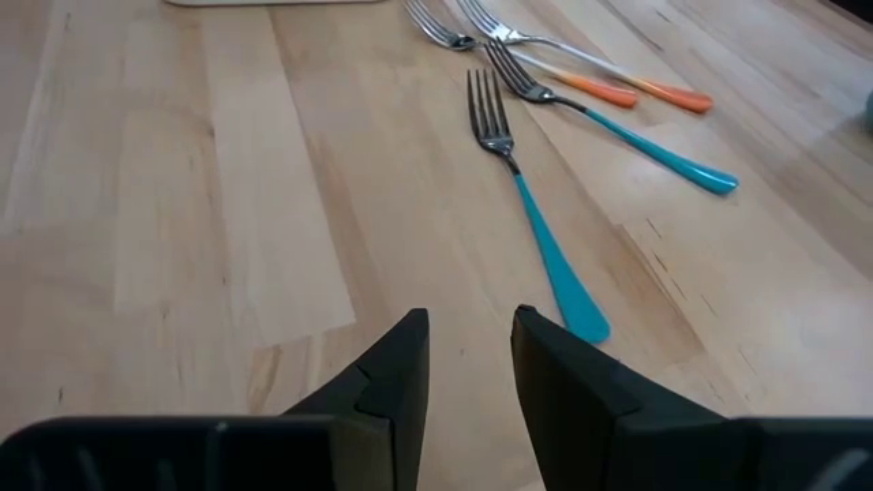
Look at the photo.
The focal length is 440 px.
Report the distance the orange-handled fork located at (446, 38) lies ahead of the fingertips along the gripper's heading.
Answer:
Along where the gripper points, the separation between its tips and the orange-handled fork located at (446, 38) is 258 mm.
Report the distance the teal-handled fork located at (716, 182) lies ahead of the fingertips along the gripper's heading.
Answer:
Along where the gripper points, the separation between its tips and the teal-handled fork located at (716, 182) is 152 mm.
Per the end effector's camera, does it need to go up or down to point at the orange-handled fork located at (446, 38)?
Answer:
For the jaws to point directly at the orange-handled fork located at (446, 38), the camera frame direction is up.
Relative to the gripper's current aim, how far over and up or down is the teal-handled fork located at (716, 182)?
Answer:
The gripper is lined up with the teal-handled fork located at (716, 182) once it moves 150 mm right and 3 mm up.
